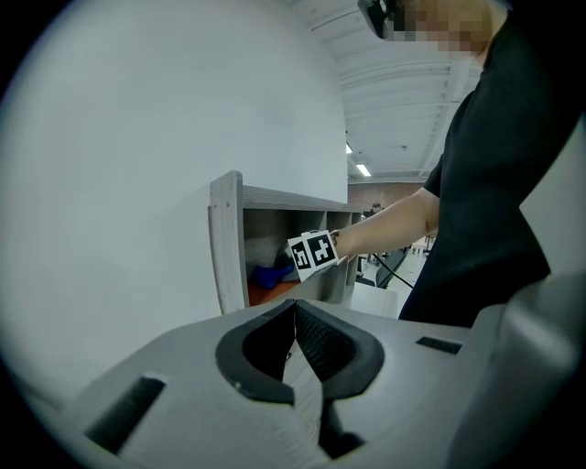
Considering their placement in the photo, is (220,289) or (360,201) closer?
(220,289)

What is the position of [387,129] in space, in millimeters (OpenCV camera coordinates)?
(1858, -2044, 2040)

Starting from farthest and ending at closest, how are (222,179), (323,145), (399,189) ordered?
(399,189) → (323,145) → (222,179)

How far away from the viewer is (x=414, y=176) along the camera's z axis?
4030mm

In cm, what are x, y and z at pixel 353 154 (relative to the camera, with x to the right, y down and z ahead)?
(170.4, -222.8, 343.5)

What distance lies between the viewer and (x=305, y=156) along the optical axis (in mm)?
568

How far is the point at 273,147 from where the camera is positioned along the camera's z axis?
16.68 inches

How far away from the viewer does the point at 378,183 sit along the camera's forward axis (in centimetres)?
501.3

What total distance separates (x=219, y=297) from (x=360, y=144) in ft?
12.702

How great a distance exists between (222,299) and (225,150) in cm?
39.0

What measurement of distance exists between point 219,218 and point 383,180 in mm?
6124

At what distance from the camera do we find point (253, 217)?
0.390m

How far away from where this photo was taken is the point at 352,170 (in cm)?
474.0

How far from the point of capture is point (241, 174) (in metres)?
0.211

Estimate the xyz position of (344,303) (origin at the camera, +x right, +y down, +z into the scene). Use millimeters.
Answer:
(316, 440, 774)

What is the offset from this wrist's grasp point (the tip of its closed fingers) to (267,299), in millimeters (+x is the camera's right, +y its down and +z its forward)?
(-72, 113, 208)

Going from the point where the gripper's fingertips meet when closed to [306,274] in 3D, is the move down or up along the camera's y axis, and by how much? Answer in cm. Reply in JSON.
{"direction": "down", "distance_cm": 2.6}

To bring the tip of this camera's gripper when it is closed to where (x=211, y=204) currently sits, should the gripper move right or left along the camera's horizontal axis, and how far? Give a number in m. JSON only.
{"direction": "left", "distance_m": 0.200}

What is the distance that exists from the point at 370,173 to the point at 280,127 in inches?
198.29

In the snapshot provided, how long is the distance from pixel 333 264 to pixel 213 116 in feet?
1.484

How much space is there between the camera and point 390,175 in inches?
174.34

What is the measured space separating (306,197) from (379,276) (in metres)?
1.318

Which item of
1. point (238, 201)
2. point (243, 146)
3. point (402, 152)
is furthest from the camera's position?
point (402, 152)

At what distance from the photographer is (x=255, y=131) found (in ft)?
1.179

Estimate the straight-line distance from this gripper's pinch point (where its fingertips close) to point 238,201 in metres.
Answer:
0.176

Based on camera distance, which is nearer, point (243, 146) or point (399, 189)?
point (243, 146)

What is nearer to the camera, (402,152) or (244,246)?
(244,246)
